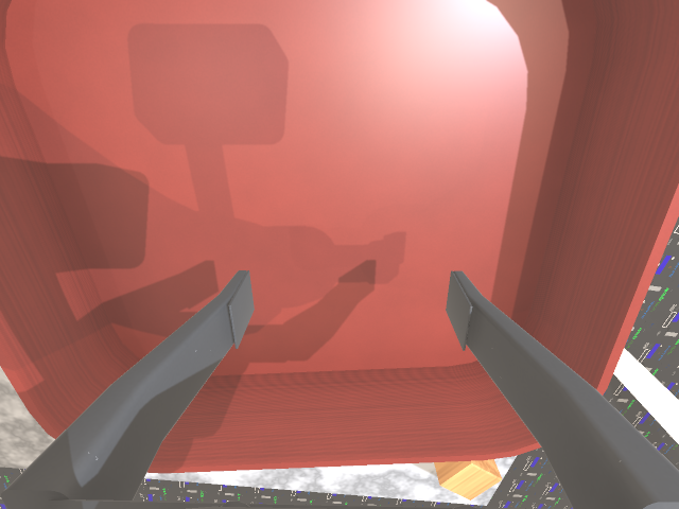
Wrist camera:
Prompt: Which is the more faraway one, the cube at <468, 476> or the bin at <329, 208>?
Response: It's the cube.

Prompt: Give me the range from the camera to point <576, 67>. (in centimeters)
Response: That's 15.6 cm.

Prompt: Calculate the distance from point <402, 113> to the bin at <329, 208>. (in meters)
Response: That's roughly 0.056 m.

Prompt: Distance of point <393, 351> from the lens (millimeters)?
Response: 226 mm, roughly.

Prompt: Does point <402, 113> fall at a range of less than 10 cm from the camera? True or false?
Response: false

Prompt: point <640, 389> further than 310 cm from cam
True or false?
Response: false

